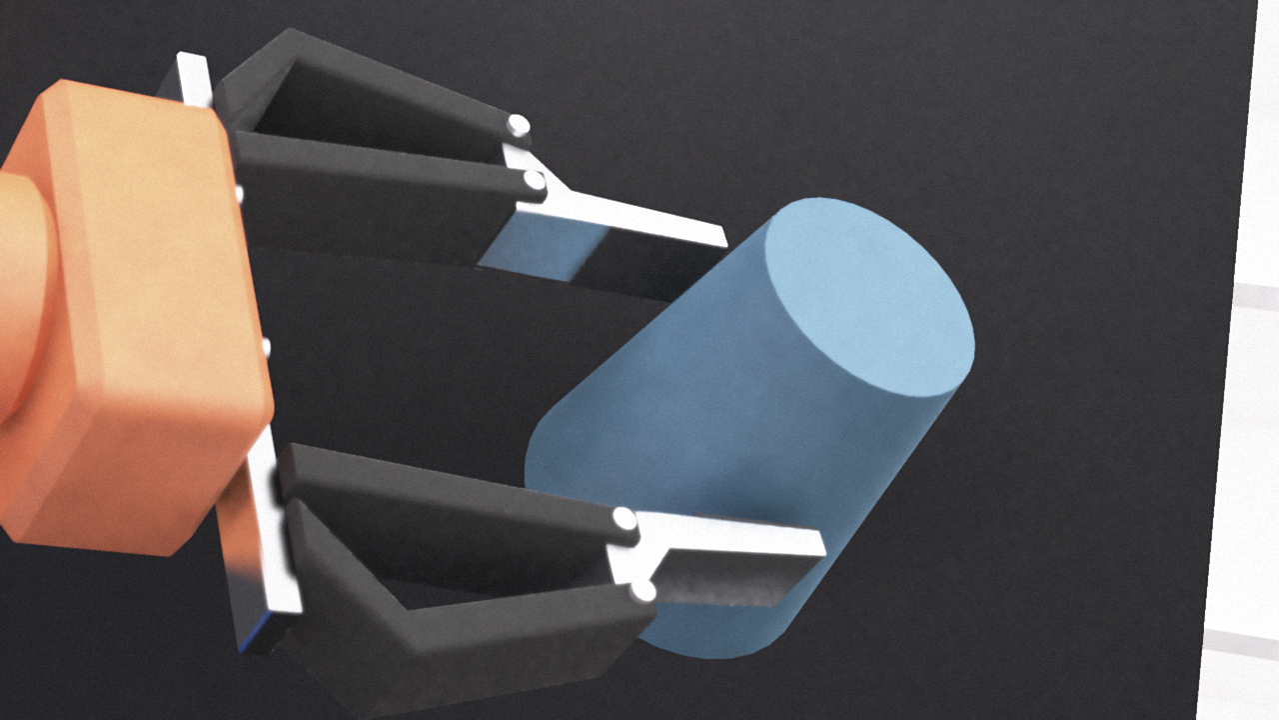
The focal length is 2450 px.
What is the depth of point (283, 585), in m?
0.399
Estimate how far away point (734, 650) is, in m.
0.506
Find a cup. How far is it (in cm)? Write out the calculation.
Pixel: (767, 399)
Edges: (665, 309), (856, 529)
Apparent span = sqrt((856 - 665)^2 + (529 - 309)^2) = 291 px
Actual span ≈ 5.8 cm
Distance = focal length * actual span / apparent span = 2450 * 5.8 / 291 = 48.8 cm
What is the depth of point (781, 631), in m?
0.517
